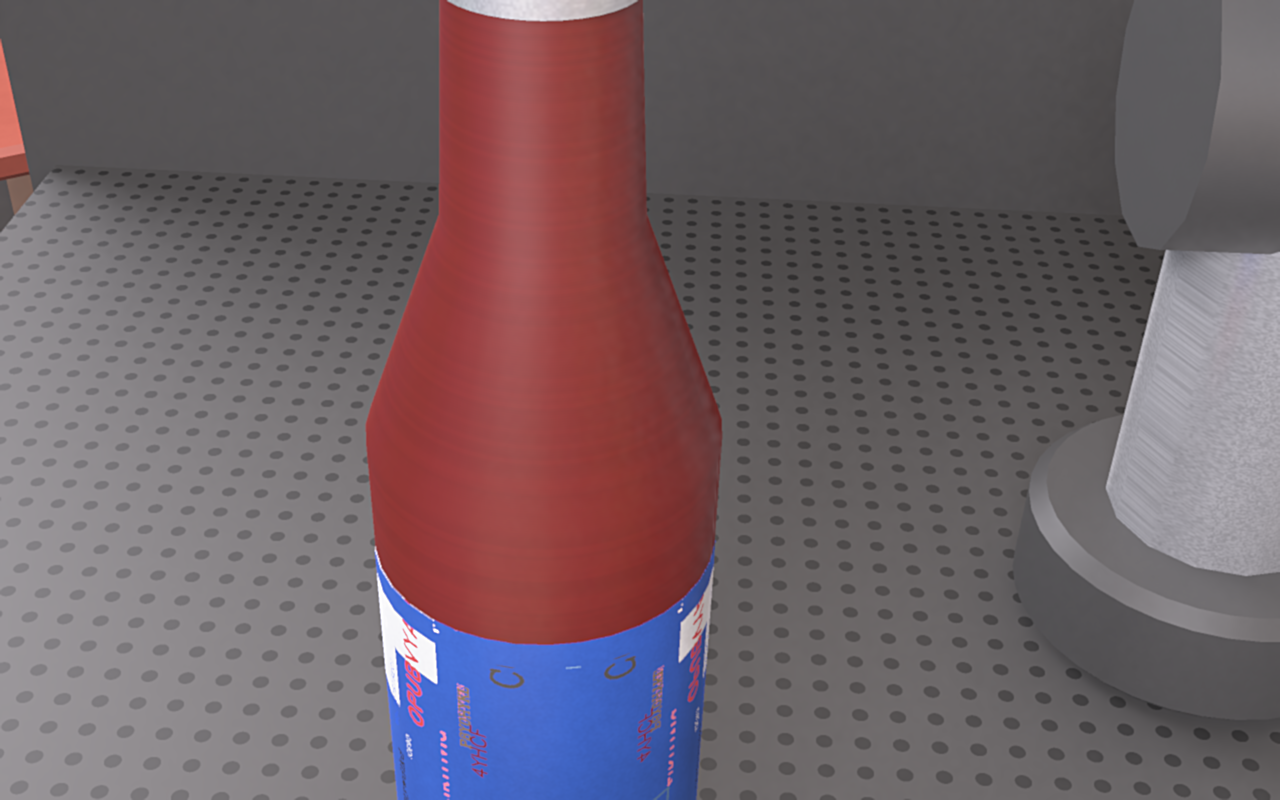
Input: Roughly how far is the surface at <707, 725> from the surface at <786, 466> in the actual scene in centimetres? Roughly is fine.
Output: 11 centimetres.
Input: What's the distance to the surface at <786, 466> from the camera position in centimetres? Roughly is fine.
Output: 48 centimetres.
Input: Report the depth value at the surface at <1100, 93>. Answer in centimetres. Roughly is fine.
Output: 60 centimetres.
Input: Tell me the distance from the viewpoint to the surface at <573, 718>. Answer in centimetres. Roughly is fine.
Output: 26 centimetres.
